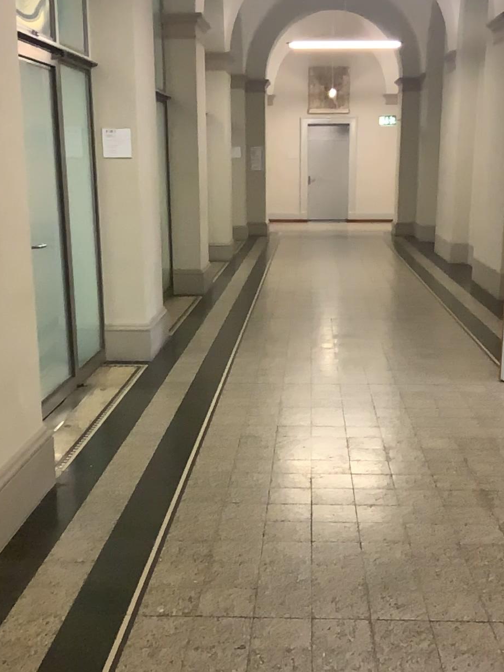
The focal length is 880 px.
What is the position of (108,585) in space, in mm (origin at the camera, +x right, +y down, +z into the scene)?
(-529, 915, 3208)

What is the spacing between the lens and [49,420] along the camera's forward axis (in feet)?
15.0

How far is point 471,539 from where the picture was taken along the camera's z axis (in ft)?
11.6

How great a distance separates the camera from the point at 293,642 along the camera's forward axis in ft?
9.17

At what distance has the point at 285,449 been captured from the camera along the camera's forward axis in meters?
4.70

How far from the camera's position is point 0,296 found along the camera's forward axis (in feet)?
11.6

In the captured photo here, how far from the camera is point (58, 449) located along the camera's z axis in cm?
432

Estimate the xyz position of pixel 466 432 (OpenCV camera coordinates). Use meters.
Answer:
(1.21, 0.55, 4.91)

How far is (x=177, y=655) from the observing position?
2730mm

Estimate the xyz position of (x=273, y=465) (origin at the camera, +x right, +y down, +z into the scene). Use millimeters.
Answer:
(107, 661, 4456)

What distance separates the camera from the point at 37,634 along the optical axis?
286cm

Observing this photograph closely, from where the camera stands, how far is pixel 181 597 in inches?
122
